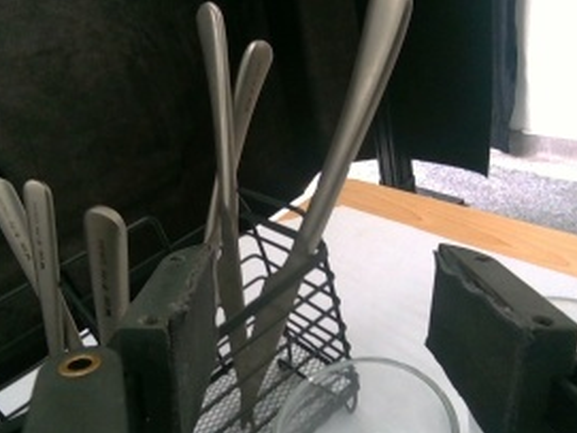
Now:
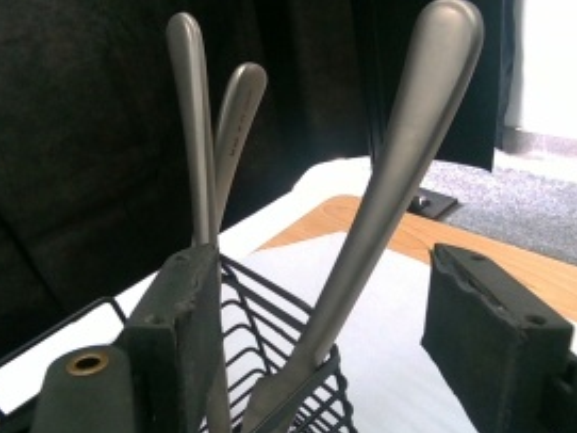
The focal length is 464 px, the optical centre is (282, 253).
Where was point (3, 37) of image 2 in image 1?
[36, 49]
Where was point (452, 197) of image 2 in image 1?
[458, 197]
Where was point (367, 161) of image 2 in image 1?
[374, 164]
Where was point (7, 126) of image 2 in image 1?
[38, 131]
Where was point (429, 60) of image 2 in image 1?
[378, 20]
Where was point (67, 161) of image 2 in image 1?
[92, 163]
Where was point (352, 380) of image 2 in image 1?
[349, 318]
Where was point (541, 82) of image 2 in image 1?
[544, 85]
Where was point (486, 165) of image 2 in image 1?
[490, 165]
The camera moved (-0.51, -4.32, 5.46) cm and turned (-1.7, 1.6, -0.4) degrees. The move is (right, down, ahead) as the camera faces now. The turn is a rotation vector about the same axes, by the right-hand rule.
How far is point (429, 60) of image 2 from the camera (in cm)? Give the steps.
In image 1: (378, 20)
Lens distortion: small
Without the rotation = (378, 20) rotated by (1.7, -1.6, 0.4) degrees = (368, 4)
Parallax in x = 368 - 429 = -61 px
Pixels from centre = 368 - 282 = 86 px
Depth = (focal length · move right - pixels from centre · move ahead) / parallax = (464 · (-0.51) - 86 · 5.46) / (-61) = (-236.64 - 469.56) / (-61) = -706.2 / (-61) = 11.6 cm
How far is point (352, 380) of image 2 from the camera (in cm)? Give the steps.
In image 1: (349, 318)
Lens distortion: small
Without the rotation = (349, 318) rotated by (1.7, -1.6, 0.4) degrees = (335, 304)
Parallax in y = 304 - 380 = -76 px
Pixels from centre = 304 - 253 = 51 px
Depth = (focal length · move down - pixels from centre · move ahead) / parallax = (464 · (-4.32) - 51 · 5.46) / (-76) = (-2004.48 - 278.46) / (-76) = -2282.94 / (-76) = 30.0 cm
